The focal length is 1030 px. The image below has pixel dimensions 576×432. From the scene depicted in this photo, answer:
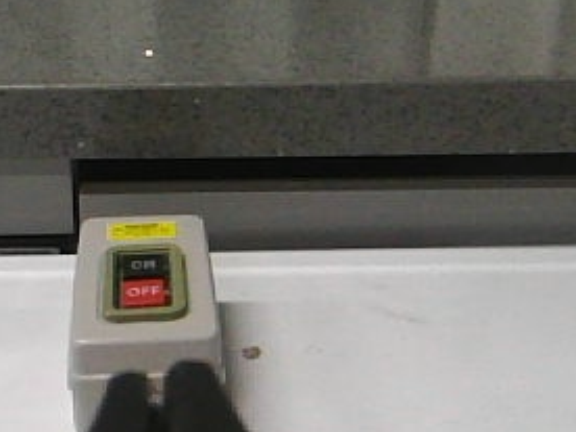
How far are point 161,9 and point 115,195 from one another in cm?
14.7

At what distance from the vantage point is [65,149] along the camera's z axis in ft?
1.661

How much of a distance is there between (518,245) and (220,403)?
490mm

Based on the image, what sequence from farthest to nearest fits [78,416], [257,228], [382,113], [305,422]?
[257,228], [382,113], [305,422], [78,416]

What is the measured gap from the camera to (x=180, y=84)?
50.4 cm

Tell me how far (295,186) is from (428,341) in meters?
0.118

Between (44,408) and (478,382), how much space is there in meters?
0.185

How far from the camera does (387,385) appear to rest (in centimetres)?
45.4

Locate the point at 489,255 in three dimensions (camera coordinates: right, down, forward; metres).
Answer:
(0.104, 0.020, 0.562)

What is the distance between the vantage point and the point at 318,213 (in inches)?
21.99

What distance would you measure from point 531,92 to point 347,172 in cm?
10.0

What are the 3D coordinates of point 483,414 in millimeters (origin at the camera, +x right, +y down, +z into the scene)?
(78, 80, 440)

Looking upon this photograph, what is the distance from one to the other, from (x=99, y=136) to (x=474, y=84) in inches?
7.36

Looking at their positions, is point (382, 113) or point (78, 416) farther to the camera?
point (382, 113)

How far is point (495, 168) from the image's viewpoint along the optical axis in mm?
566

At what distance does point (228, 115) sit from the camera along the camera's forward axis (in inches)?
20.09

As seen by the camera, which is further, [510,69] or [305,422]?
[510,69]

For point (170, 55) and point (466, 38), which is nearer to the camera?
point (170, 55)

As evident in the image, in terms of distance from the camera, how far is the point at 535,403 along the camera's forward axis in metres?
0.448

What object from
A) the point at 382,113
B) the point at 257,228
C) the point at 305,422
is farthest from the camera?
the point at 257,228

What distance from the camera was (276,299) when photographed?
0.509m

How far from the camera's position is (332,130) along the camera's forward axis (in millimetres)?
521

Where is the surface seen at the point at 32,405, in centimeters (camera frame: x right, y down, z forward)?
(-10.7, 8.0, 42.5)
